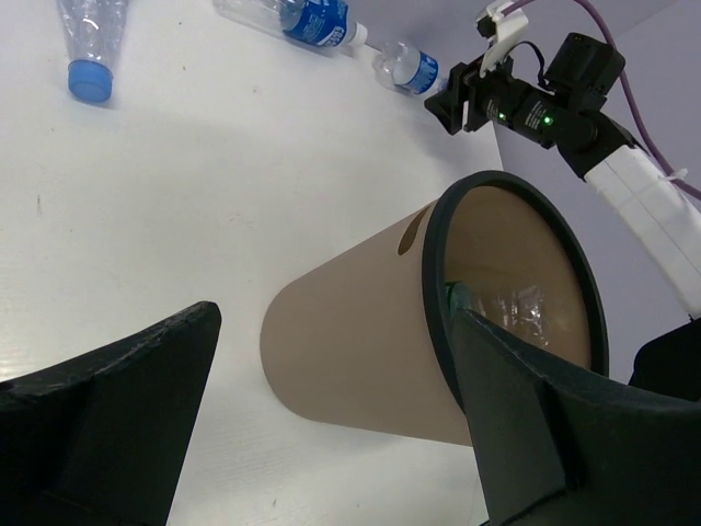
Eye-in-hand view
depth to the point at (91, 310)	0.344 m
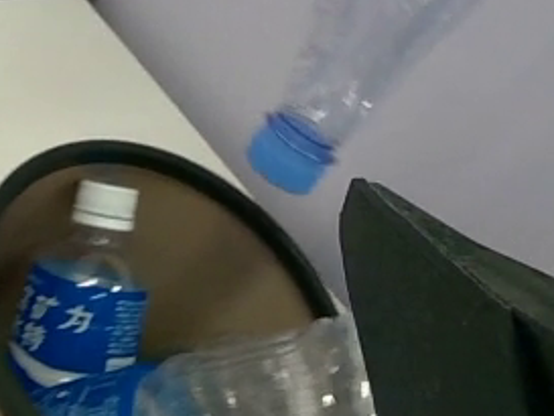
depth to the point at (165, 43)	0.957 m
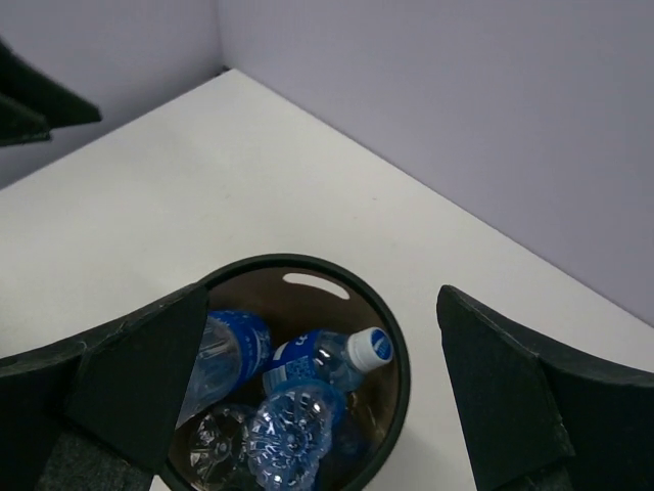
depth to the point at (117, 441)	0.090 m
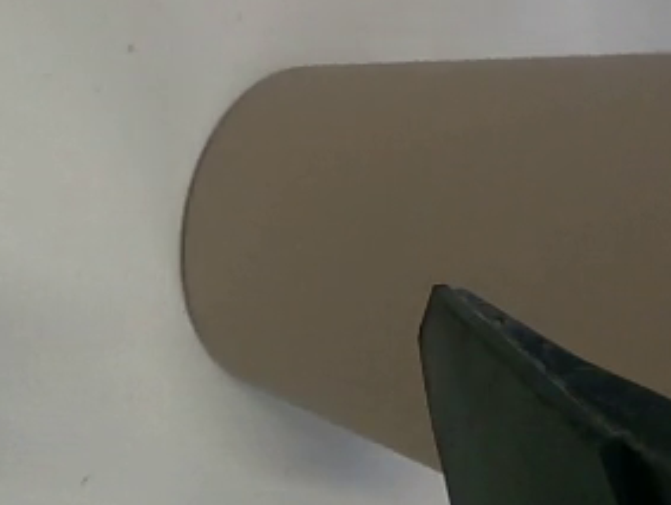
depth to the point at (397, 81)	0.370 m
